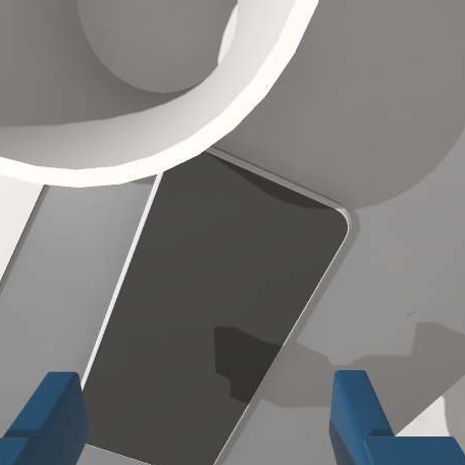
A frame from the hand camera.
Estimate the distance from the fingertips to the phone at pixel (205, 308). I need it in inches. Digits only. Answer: 2.1
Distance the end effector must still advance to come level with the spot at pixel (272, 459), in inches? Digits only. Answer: 2.4
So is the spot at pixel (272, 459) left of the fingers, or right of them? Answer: right
